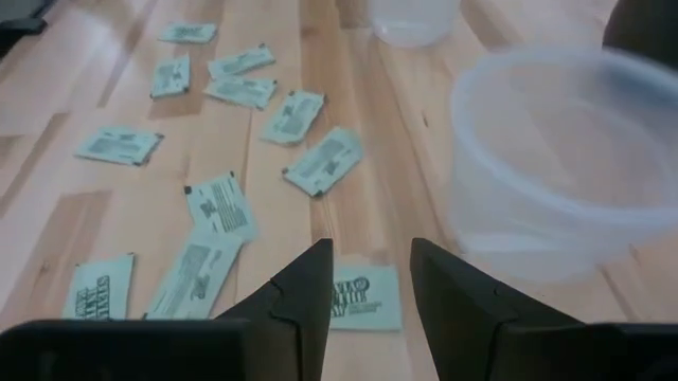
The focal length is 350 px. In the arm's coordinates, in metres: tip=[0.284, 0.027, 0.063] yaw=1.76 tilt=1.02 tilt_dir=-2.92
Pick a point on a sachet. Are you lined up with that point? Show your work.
Sachet: pixel (360, 296)
Where the gripper would land if lowered straight down: (368, 331)
Error right in the picture ~ -0.003 m
Error up in the picture ~ 0.019 m
Picture right, in the arm's axes = (cos(yaw), sin(yaw)) = (cos(1.76), sin(1.76)) = (-0.188, 0.982)
Picture up, in the arm's axes = (-sin(yaw), cos(yaw)) = (-0.982, -0.188)
Move = error right * picture right + error up * picture up = -0.003 * (-0.188, 0.982) + 0.019 * (-0.982, -0.188) = (-0.018, -0.007) m
New position = tip + move = (0.284, 0.027) + (-0.018, -0.007) = (0.266, 0.020) m
Distance to move = sqrt((-0.018)**2 + (-0.007)**2) = 0.019 m
Lined up (within 0.02 m)? 0.019 < 0.02, so yes
